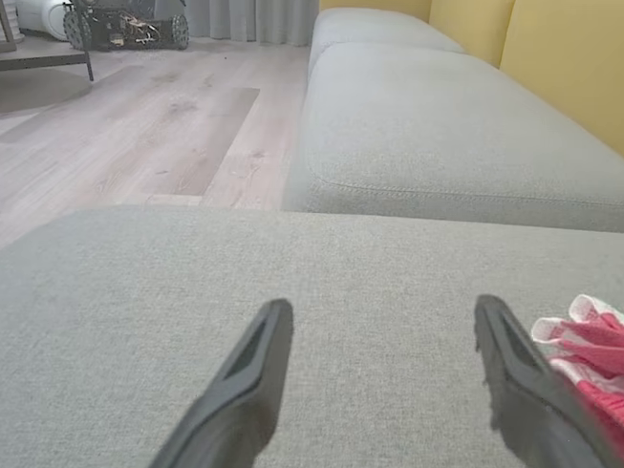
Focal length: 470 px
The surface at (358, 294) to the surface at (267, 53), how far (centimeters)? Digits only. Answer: 315.6
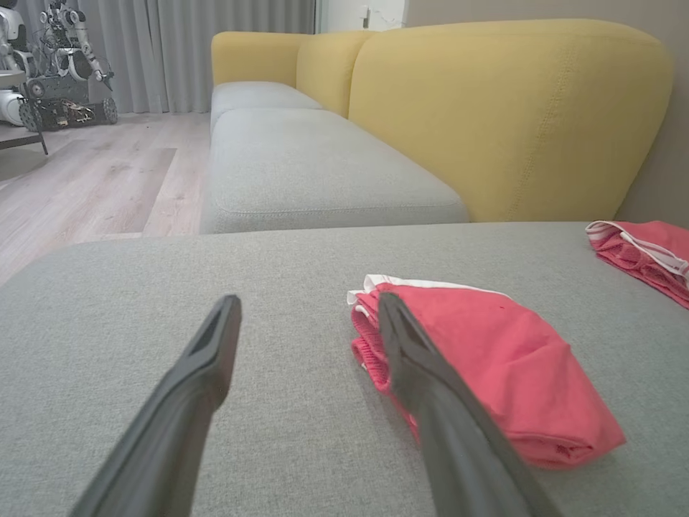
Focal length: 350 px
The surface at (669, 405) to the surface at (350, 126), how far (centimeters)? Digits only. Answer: 115.1
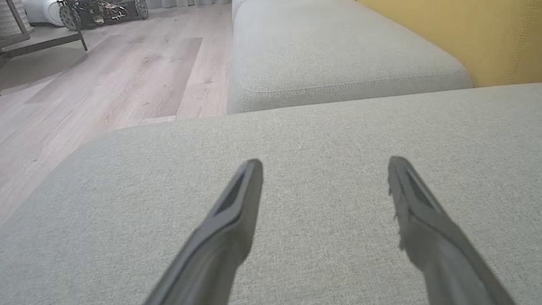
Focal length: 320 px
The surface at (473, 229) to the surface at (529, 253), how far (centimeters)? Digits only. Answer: 4.6
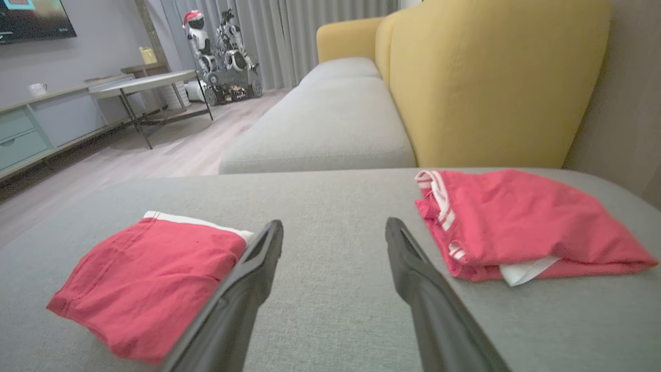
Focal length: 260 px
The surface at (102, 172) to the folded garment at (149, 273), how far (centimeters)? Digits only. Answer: 197.1
